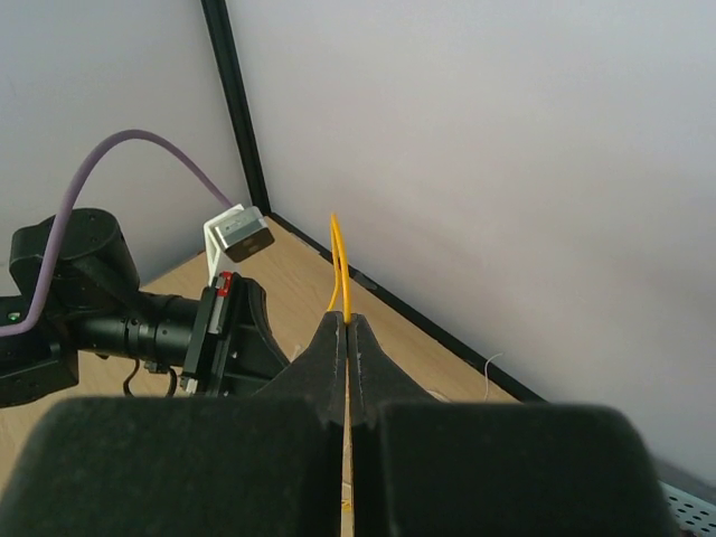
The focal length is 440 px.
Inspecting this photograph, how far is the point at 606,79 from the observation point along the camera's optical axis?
1.210 ft

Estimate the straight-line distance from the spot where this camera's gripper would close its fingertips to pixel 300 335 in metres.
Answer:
0.611

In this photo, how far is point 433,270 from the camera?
0.696m

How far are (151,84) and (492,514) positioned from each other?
851 mm

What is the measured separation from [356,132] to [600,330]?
0.421 m

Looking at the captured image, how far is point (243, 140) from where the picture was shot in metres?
0.889

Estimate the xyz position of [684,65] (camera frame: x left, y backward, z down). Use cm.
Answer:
(-24.3, -32.7, -15.5)

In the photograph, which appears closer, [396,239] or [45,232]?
[45,232]

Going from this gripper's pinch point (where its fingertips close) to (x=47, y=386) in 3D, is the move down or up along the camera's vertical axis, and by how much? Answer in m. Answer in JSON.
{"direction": "down", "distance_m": 0.069}

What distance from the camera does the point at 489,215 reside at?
0.548 meters

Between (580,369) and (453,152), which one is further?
(580,369)

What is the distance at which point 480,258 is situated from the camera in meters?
0.603

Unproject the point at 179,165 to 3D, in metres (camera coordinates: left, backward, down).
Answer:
(0.346, -0.835, -0.203)

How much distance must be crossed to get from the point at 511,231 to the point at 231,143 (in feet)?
2.006

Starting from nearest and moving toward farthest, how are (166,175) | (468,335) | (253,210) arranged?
(253,210) < (468,335) < (166,175)

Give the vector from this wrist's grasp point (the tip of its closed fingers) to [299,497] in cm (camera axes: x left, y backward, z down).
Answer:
(0.0, 11.2, 0.1)

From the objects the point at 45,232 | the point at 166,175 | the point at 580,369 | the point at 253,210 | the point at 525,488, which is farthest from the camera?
the point at 166,175

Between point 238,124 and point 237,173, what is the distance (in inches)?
4.43

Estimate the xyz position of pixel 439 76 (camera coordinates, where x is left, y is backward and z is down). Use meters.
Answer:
(-0.088, -0.489, -0.218)

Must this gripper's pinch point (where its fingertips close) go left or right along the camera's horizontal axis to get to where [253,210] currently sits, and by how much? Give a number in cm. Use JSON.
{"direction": "left", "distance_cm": 8.6}

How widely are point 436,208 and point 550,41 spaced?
0.262 m

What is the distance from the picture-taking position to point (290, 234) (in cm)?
93.0

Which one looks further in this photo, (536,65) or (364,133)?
(364,133)

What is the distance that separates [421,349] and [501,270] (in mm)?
204

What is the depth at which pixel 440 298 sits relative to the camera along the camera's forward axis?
723 millimetres

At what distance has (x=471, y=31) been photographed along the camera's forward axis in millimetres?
434

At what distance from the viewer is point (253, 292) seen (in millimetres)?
361
